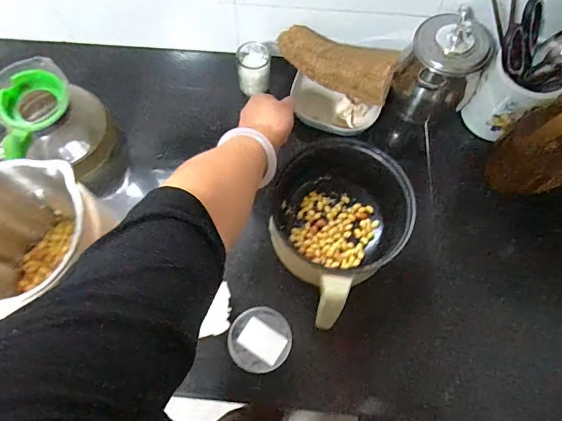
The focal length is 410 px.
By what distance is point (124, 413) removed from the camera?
227 millimetres

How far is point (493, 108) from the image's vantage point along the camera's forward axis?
2.060ft

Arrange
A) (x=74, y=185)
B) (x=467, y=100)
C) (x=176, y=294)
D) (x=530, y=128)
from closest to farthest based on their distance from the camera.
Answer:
(x=176, y=294) → (x=74, y=185) → (x=530, y=128) → (x=467, y=100)

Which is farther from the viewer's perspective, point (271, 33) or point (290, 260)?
point (271, 33)

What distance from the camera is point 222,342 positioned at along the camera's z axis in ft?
1.846

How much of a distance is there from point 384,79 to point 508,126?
0.200 meters

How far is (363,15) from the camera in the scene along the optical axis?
0.643 metres

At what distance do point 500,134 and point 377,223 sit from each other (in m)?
0.244

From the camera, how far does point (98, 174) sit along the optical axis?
0.647 m

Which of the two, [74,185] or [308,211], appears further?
[308,211]

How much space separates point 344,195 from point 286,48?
0.842 ft

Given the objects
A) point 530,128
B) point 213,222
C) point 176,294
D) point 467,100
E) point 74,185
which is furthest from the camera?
point 467,100

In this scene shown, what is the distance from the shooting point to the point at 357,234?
22.32 inches

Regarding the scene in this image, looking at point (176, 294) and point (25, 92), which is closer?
point (176, 294)

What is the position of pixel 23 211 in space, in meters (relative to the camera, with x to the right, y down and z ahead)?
(-0.280, 0.001, 0.430)

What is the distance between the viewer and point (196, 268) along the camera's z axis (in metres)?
0.290

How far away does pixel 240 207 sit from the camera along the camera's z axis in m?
0.366

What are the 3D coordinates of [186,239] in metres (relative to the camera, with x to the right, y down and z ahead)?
(-0.067, 0.020, 0.284)

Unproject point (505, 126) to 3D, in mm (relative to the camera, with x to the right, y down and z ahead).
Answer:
(327, -122, 624)

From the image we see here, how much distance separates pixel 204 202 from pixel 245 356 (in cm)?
31.4

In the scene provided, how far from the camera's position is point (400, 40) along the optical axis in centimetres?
65.0

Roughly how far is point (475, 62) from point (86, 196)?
541 mm

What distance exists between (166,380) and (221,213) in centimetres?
13.3
